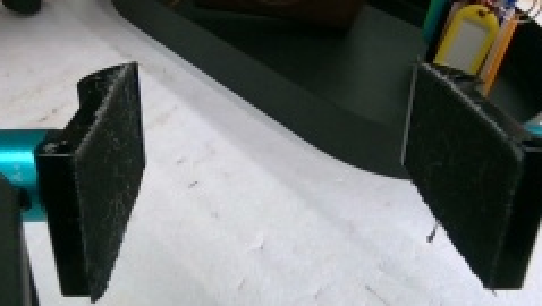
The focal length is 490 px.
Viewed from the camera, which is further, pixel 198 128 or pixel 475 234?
pixel 198 128

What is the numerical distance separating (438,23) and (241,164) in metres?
0.130

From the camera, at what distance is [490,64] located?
0.242 m

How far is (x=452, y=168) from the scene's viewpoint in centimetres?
9.2

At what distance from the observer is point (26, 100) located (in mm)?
245

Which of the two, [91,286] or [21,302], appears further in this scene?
[91,286]

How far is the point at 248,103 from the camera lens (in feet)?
0.847

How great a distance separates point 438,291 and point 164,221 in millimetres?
110

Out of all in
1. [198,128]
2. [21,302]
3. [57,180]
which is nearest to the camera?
[21,302]

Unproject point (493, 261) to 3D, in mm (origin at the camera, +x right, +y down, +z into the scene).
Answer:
(35, 17, 82)

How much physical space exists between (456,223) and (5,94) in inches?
9.27

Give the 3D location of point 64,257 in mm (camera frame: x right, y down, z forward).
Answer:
(-34, 17, 80)

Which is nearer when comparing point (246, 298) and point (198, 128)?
point (246, 298)

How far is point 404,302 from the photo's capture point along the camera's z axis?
19.0 centimetres

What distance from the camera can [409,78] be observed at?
0.930 feet

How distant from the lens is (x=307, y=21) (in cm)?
30.3

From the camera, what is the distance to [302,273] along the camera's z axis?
19.4 cm

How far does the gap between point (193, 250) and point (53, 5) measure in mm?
209

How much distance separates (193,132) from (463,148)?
0.553 ft

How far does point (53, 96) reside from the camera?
0.249m

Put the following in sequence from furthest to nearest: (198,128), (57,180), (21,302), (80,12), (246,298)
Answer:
(80,12), (198,128), (246,298), (57,180), (21,302)

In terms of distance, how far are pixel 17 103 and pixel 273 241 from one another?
0.150 metres

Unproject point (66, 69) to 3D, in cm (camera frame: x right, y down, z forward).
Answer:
(-11.4, -4.7, 26.5)
